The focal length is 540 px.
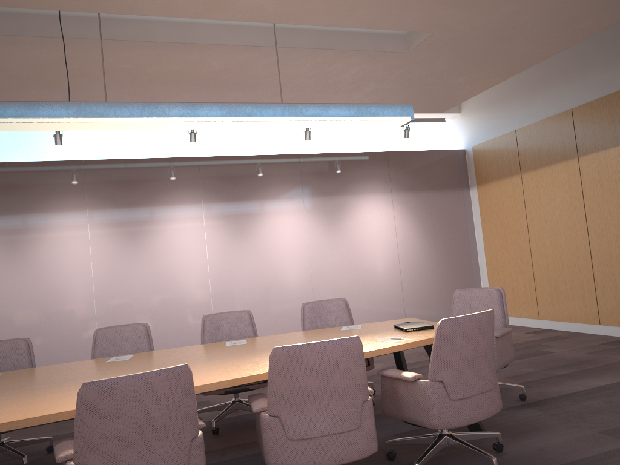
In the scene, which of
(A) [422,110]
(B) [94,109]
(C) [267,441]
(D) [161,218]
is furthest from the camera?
(D) [161,218]

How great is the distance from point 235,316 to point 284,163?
3.70 meters

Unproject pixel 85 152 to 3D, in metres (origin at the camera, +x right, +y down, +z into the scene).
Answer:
(-3.20, -1.13, 7.63)

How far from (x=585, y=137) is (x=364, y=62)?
384 cm

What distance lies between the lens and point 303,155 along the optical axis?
8.40 m

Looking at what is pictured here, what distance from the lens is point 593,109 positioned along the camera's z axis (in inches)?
272

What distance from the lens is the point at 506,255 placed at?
866 cm

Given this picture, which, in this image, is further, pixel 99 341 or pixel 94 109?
pixel 99 341

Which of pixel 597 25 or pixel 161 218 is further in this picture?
pixel 161 218

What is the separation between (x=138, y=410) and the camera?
7.51 feet

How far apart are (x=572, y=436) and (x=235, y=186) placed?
5.64 metres

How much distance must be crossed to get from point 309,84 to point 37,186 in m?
4.10

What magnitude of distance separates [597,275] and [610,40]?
2974 millimetres

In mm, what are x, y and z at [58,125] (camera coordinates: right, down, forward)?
(-1640, -697, 3501)

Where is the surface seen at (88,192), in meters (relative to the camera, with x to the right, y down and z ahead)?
(-3.01, -0.54, 7.29)

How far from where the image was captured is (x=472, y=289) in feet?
16.2

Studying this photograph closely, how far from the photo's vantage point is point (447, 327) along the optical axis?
3.05m

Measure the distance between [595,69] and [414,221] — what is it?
343 centimetres

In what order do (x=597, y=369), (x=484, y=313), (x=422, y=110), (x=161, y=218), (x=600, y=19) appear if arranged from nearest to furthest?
(x=484, y=313) < (x=600, y=19) < (x=597, y=369) < (x=422, y=110) < (x=161, y=218)

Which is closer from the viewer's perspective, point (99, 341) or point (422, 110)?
point (99, 341)

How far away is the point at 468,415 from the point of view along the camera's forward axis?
3086 millimetres

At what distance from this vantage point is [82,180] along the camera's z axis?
287 inches

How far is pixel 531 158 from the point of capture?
7.98 meters
